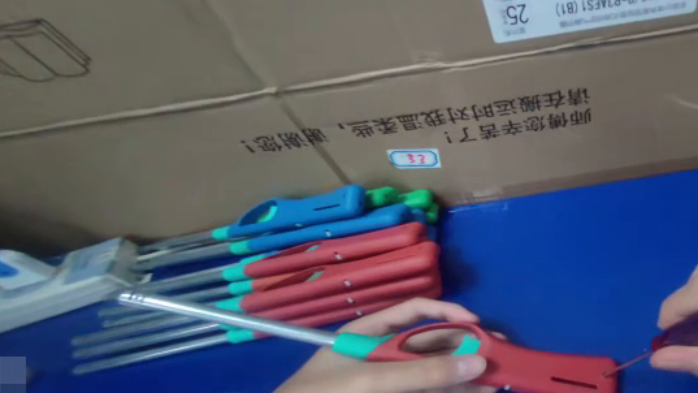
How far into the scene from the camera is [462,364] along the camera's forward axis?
202mm

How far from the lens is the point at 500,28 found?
11.39 inches

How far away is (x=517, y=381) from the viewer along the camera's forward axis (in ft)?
0.66

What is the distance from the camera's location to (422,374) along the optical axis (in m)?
0.20

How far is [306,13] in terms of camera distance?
0.33 metres

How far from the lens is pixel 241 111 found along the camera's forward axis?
0.40 m

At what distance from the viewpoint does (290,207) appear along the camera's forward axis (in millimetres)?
413

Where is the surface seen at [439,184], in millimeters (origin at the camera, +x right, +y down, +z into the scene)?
(80, -17, 415)

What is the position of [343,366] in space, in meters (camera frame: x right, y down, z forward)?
(-0.004, 0.112, 0.223)

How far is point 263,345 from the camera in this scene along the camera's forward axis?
35.4 cm

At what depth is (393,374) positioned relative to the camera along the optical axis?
8.11 inches
